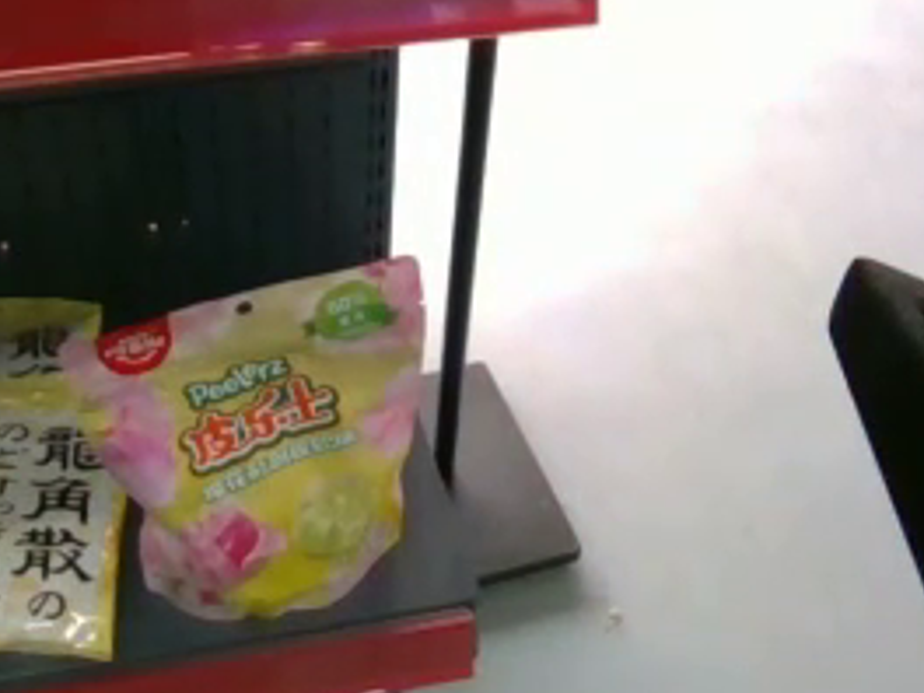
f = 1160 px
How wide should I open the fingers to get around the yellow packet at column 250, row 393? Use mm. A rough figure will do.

Roughly 150 mm.

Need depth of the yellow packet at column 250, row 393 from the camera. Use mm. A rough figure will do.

Roughly 564 mm.

